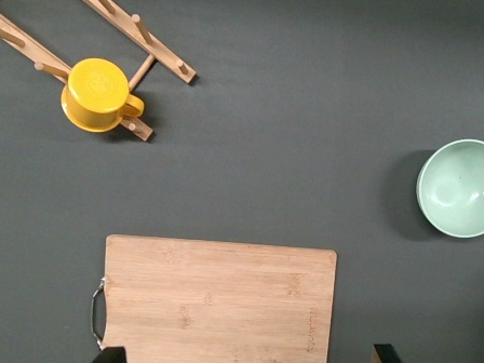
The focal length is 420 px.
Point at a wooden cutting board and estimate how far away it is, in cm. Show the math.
Location: (217, 322)
Edges: (108, 314), (328, 330)
Size in pixels = sqrt((328 - 108)^2 + (330 - 314)^2) = 221 px
Real size ≈ 32.5 cm
Depth = focal length * real size / size in pixels = 420 * 32.5 / 221 = 61.8 cm
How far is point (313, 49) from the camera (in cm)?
59.9
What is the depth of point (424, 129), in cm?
61.6
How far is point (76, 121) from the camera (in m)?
0.530
